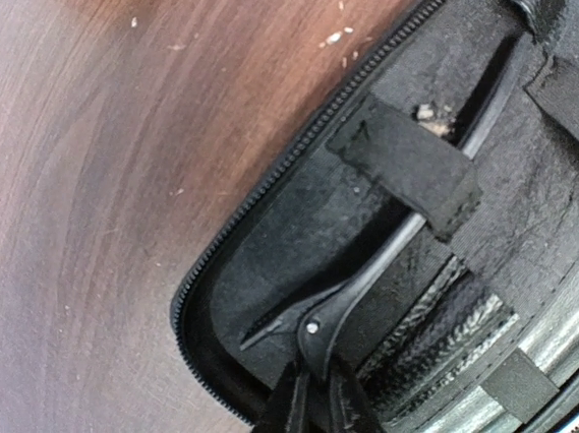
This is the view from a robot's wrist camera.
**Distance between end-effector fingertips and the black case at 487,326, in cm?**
5.2cm

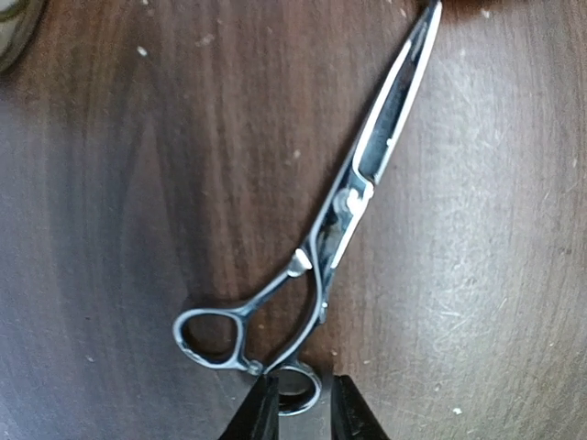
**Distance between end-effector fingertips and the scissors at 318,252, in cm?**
4.6cm

